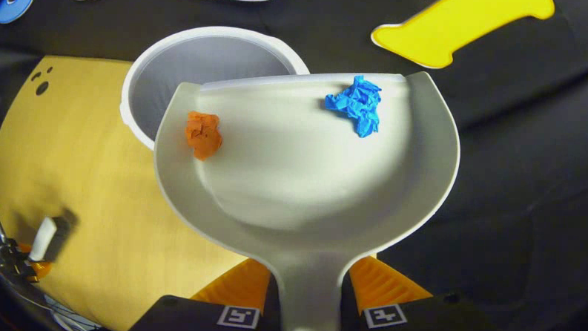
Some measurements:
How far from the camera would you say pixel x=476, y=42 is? 21.9 centimetres
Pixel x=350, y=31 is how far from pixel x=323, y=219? 28.4 centimetres
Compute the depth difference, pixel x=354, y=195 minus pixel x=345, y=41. -14.0 centimetres
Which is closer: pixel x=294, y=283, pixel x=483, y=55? pixel x=294, y=283
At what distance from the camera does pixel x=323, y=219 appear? 15.4 centimetres
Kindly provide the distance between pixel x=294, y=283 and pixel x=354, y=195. 8.2 centimetres
